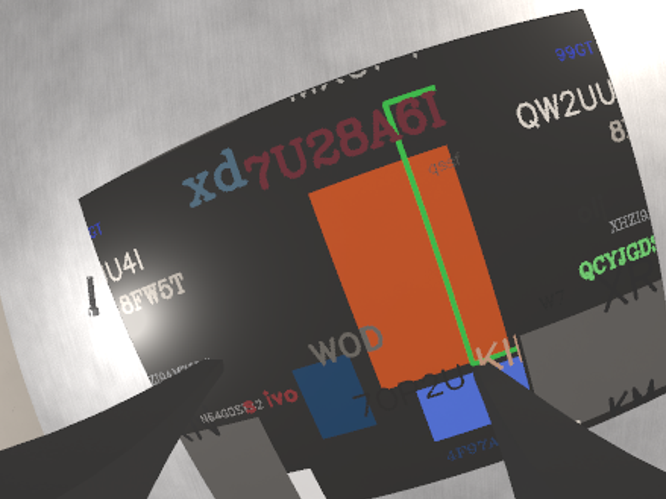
### Quick one: depth of the box near x=393, y=267? (Unit: centimetres)
15.5

### Checking: how far is the point at x=282, y=473 from my camera right now? (Unit: centimetres)
17.4

### How far are the bolt near x=93, y=308 and the point at x=46, y=431 from each other? (Unit: centimetres)
11.8

### Where along the depth axis is the point at x=401, y=6, counting from the camera? (Unit: centimetres)
19.5

### Can you tell me whether the point at x=295, y=147 or the bolt near x=93, y=308 is closer to the camera?
point at x=295, y=147

### Say the depth of the point at x=581, y=161. (Unit: centimetres)
14.1

### What's the distance from my viewpoint to the point at x=364, y=241? (Unit: centimetres)
15.5

